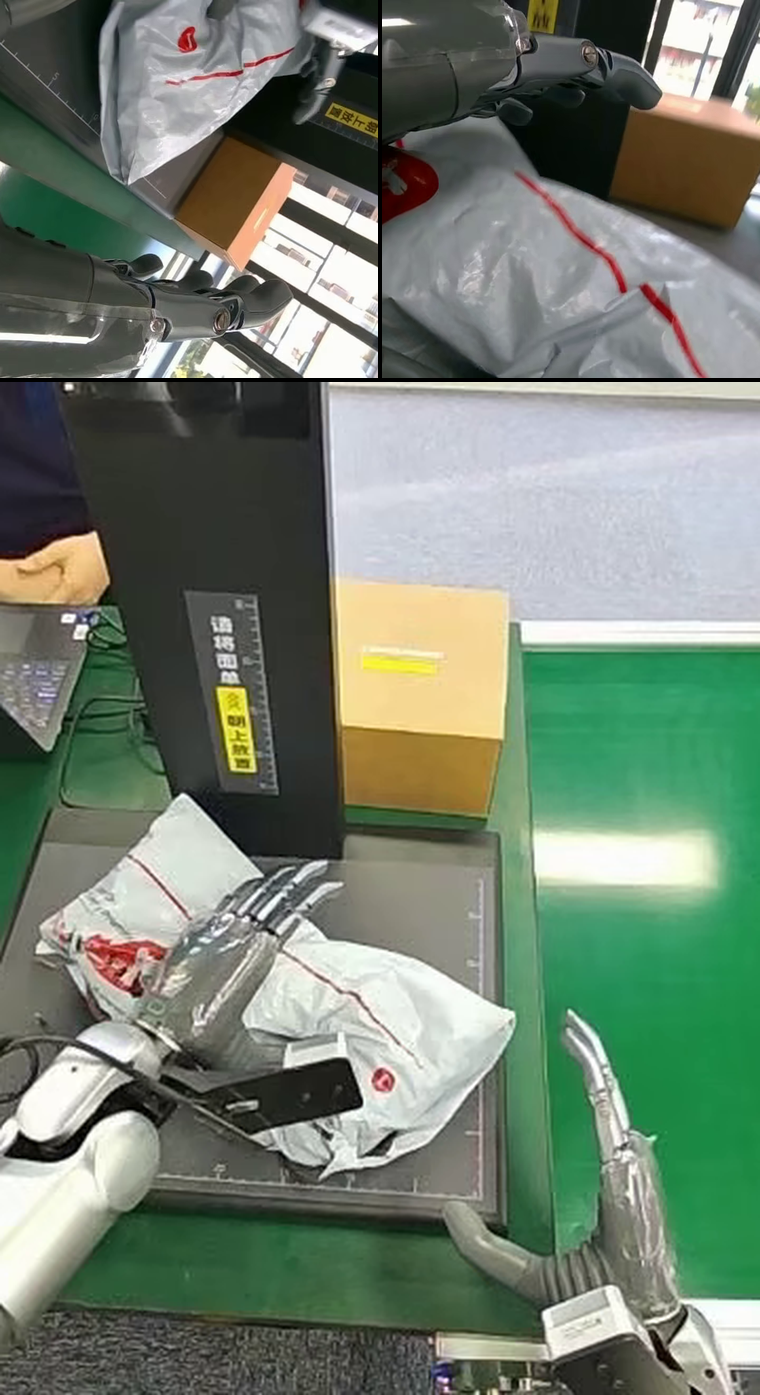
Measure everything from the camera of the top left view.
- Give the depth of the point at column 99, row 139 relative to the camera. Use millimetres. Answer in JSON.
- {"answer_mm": 287}
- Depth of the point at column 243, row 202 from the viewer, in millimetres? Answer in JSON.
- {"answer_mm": 500}
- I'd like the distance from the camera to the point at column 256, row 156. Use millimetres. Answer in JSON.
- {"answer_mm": 501}
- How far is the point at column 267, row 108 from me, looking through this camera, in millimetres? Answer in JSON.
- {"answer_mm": 472}
